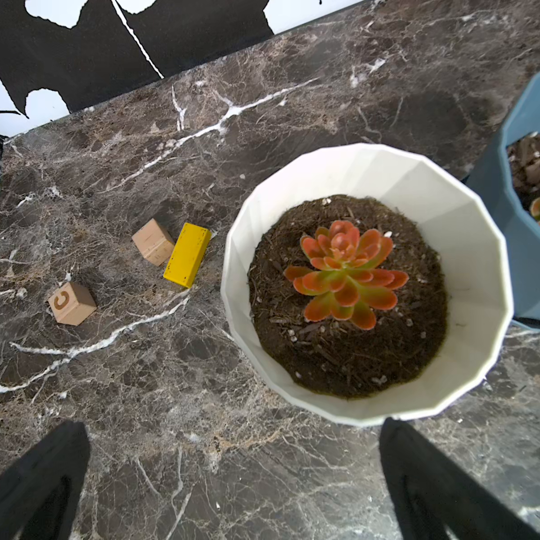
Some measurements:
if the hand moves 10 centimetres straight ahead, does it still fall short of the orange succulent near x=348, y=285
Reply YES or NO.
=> NO
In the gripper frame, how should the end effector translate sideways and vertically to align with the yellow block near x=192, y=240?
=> The sideways and vertical offset from the gripper's axis to the yellow block near x=192, y=240 is 4.0 centimetres to the left and 3.4 centimetres down.
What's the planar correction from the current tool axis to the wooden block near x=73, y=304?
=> The alignment correction needed for the wooden block near x=73, y=304 in the gripper frame is 16.2 centimetres to the left and 8.8 centimetres down.
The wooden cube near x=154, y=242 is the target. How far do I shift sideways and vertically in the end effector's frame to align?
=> The sideways and vertical offset from the gripper's axis to the wooden cube near x=154, y=242 is 7.8 centimetres to the left and 3.3 centimetres down.
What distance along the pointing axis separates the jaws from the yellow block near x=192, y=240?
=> 22.4 centimetres forward.
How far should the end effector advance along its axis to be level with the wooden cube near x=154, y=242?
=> I'd say 21.7 centimetres.
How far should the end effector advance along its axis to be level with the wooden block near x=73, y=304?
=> About 19.5 centimetres along the axis.
